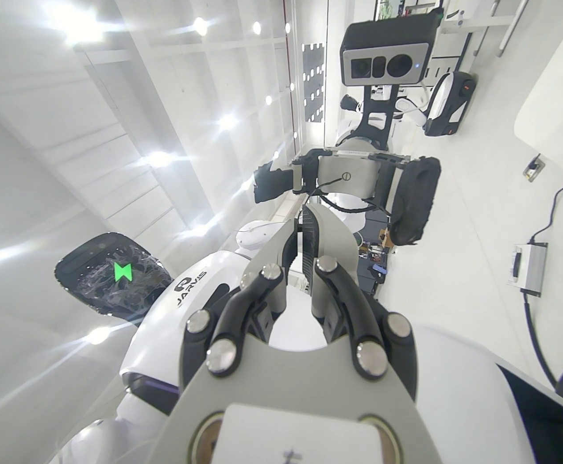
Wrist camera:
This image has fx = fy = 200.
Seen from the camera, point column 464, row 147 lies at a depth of 1.96 m.
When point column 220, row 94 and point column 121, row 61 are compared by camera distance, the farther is point column 220, row 94.
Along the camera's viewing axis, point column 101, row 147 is 3.51 m out.
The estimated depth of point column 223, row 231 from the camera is 5.98 m.
